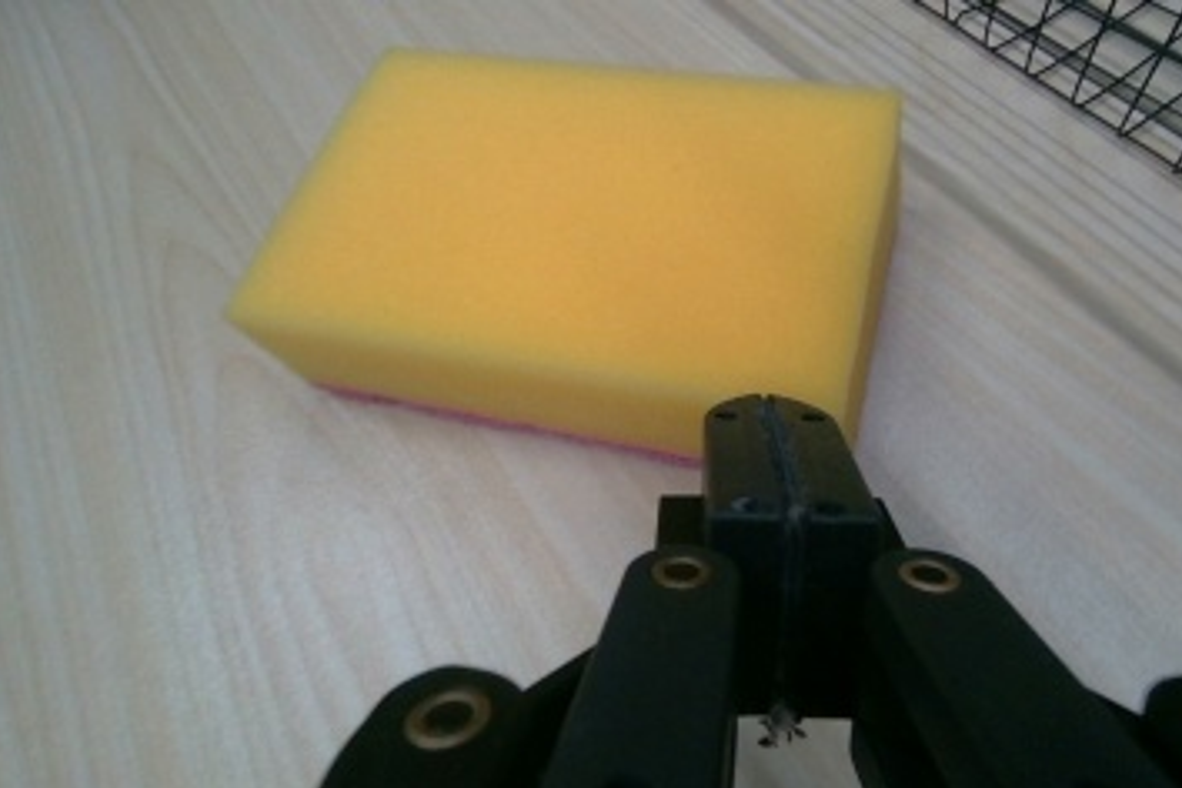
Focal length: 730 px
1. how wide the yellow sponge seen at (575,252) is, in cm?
7.0 cm
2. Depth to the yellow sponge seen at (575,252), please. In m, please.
0.123 m
